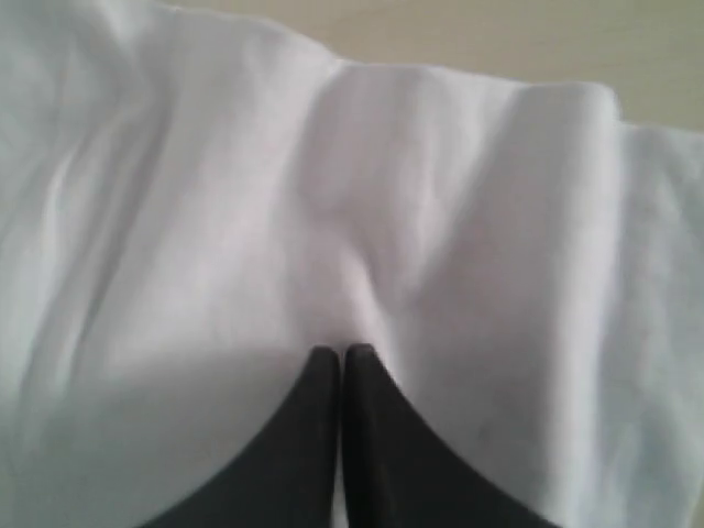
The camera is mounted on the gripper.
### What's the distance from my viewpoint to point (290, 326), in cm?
11.8 cm

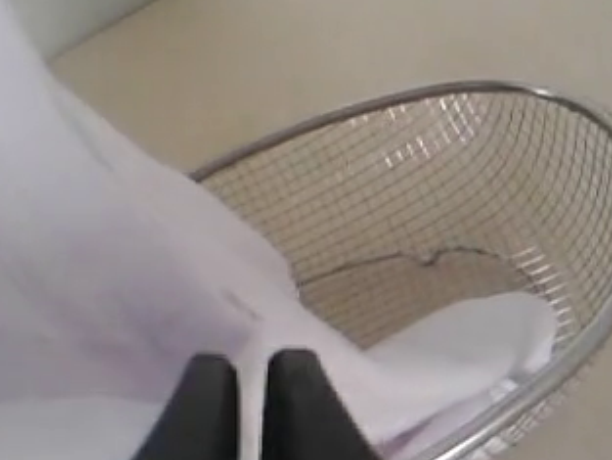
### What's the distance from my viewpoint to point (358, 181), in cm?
49.2 cm

